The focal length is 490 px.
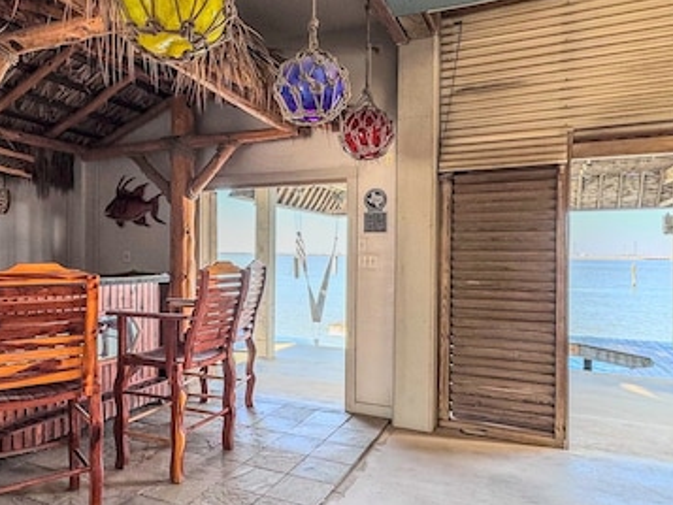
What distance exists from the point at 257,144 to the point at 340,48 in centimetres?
110

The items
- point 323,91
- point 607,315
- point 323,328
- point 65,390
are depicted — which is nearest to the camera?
point 65,390

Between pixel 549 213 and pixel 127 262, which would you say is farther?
pixel 127 262

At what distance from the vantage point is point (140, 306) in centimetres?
395

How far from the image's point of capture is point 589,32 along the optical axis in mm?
3553

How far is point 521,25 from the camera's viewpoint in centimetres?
371

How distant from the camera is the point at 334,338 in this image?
13.0 meters

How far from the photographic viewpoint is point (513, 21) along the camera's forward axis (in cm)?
373

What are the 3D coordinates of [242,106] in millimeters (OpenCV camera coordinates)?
(-716, -1057, 3632)

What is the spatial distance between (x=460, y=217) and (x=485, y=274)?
1.52 ft

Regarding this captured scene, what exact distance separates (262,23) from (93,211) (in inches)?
113

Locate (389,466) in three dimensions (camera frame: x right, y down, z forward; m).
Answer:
(0.31, 1.36, 3.07)

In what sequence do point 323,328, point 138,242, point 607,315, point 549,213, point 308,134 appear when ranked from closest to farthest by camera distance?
point 549,213 < point 308,134 < point 138,242 < point 323,328 < point 607,315

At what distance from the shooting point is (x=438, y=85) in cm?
392

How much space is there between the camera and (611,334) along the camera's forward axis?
1957 centimetres

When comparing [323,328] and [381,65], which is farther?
[323,328]

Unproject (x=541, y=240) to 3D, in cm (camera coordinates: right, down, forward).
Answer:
(141, -7, 368)

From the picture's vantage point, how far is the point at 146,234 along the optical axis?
5.21 metres

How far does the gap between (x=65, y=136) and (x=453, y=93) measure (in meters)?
3.93

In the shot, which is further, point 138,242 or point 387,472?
point 138,242

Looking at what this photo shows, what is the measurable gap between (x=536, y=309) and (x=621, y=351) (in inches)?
266

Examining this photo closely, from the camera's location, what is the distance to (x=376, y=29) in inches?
170

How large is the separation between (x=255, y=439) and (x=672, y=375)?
6.57 m
